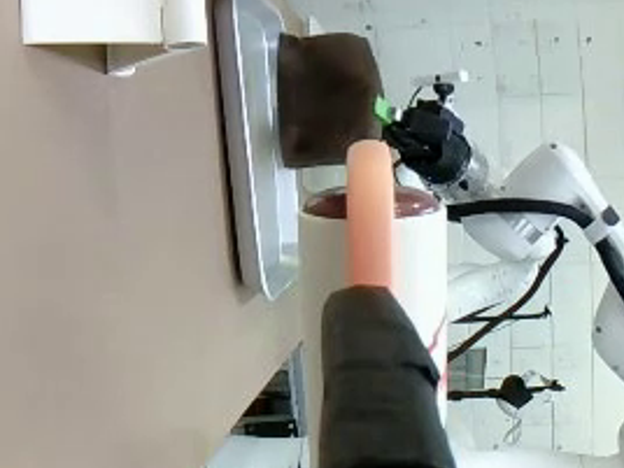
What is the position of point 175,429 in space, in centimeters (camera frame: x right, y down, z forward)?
(-11.0, 15.6, 66.3)

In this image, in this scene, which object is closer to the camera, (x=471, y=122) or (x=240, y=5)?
(x=240, y=5)

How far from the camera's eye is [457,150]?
107.4 centimetres

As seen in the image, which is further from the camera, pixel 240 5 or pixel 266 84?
pixel 266 84

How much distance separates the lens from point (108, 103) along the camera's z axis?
0.57 meters

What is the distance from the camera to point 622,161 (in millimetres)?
3713

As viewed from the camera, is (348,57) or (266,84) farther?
(266,84)

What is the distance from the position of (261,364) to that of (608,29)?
3.25 meters

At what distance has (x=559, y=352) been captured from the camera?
12.338ft

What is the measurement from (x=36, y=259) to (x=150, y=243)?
0.633 ft

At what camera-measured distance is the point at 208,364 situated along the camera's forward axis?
766mm

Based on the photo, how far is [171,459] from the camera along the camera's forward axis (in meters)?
0.64

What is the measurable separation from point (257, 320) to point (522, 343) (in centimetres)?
300.2

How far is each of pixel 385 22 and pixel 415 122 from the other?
2980 millimetres

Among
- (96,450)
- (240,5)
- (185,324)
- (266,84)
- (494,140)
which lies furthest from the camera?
(494,140)

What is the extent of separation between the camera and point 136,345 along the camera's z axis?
59.6 centimetres

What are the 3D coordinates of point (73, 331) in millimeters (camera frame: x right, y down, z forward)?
(-143, 57, 492)

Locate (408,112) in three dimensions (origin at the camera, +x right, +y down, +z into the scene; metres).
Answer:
(0.120, -0.153, 1.049)

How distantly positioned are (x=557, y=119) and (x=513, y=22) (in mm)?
496

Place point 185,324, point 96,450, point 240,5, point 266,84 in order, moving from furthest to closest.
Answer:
1. point 266,84
2. point 240,5
3. point 185,324
4. point 96,450

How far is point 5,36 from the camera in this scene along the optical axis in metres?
0.43

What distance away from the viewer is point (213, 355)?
2.596 feet

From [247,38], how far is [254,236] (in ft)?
0.95
